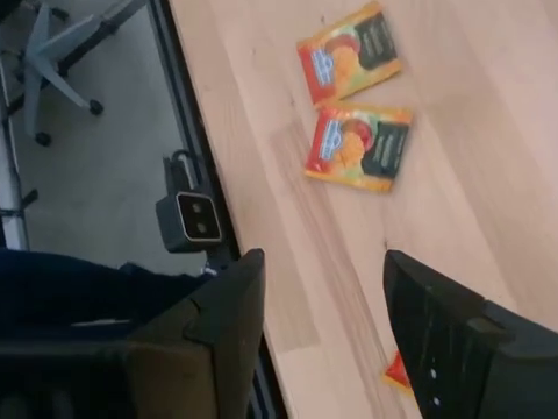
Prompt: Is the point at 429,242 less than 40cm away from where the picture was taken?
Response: yes

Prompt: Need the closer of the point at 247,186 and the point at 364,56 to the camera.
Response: point at 364,56

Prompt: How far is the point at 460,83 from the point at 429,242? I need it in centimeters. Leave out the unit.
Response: 11.7

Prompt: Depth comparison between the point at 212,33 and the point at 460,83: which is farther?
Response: point at 212,33

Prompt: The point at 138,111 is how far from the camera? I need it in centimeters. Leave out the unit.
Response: 162.5

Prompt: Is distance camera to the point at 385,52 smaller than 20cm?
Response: no

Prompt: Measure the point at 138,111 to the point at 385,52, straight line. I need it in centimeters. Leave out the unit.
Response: 152.6

